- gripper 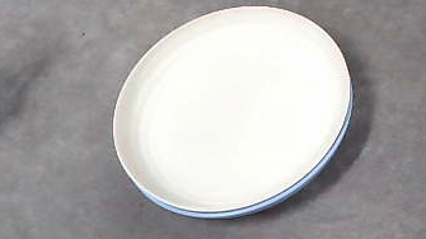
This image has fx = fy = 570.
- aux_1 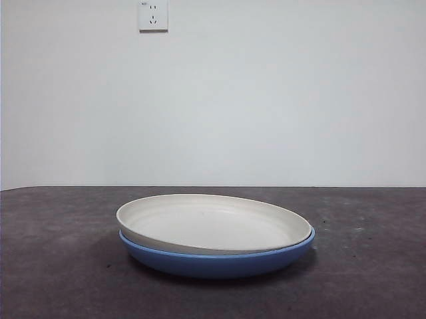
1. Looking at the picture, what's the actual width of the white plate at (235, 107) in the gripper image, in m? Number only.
0.202
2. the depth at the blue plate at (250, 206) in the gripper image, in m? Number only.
0.429
